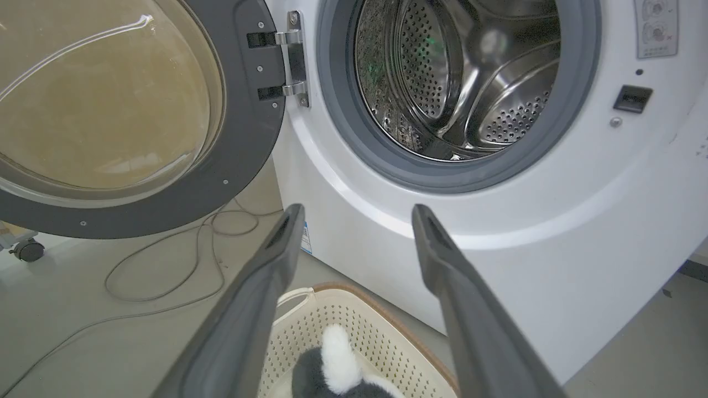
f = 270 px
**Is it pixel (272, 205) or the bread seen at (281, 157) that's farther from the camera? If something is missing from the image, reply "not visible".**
not visible

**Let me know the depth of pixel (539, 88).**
56.2 centimetres

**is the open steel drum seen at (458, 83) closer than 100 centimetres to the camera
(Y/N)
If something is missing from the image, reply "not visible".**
Y

